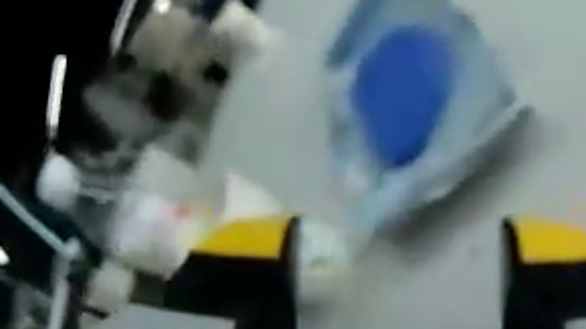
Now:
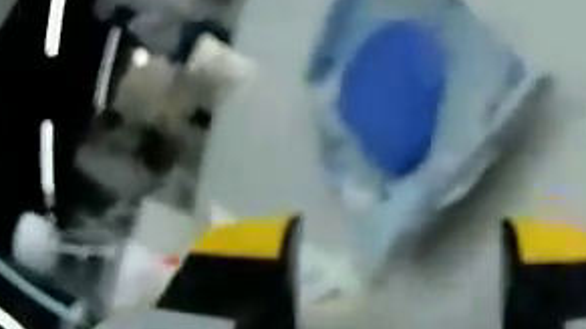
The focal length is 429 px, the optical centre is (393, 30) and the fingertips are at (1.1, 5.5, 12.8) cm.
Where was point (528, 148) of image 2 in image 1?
[509, 163]
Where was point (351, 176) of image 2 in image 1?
[354, 161]
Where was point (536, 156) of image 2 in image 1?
[513, 171]
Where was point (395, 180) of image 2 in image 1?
[392, 170]
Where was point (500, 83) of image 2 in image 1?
[494, 103]
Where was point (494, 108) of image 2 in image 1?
[485, 123]
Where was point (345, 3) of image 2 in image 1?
[370, 0]
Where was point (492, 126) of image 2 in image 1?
[480, 139]
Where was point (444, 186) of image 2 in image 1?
[430, 184]
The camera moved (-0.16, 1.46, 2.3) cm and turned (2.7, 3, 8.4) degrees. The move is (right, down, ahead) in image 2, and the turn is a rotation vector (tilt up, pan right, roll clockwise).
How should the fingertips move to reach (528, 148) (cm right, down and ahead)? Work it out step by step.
Same point in image 1: (509, 163)
Lens distortion: small
With the camera's turn undone = (509, 163) rotated by (-2.7, -3, -8.4) degrees = (506, 167)
Disparity in x = 506 − 528 = -22 px
Pixels from centre = 506 − 393 = 113 px
Depth = (focal length × move right − pixels from centre × move ahead) ÷ disparity = (429 × (-0.16) − 113 × 2.3) ÷ (-22) = (-68.64 − 259.9) ÷ (-22) = -328.54 ÷ (-22) = 14.9 cm
Right of the camera ≈ 5.0 cm
Down from the camera ≈ 4.4 cm
Offset = (right, down, depth) − fingertips = (5.0, 4.4, 14.9) − (1.1, 5.5, 12.8) = (3.9, -1.1, 2.1) cm
Is that point where the fingertips would close? no
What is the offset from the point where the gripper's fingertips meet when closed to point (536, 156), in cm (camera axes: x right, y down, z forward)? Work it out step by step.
Same point in image 1: (513, 171)
Lens distortion: large, but it mostly cancels out here
With the camera's turn undone = (513, 171) rotated by (-2.7, -3, -8.4) degrees = (512, 174)
Disparity in x = 512 − 536 = -24 px
Pixels from centre = 512 − 393 = 119 px
Depth = (focal length × move right − pixels from centre × move ahead) ÷ disparity = (429 × (-0.16) − 119 × 2.3) ÷ (-24) = (-68.64 − 273.7) ÷ (-24) = -342.34 ÷ (-24) = 14.3 cm
Right of the camera ≈ 5.1 cm
Down from the camera ≈ 4.5 cm
Offset = (right, down, depth) − fingertips = (5.1, 4.5, 14.3) − (1.1, 5.5, 12.8) = (4.0, -1.0, 1.5) cm
Is that point where the fingertips would close? no
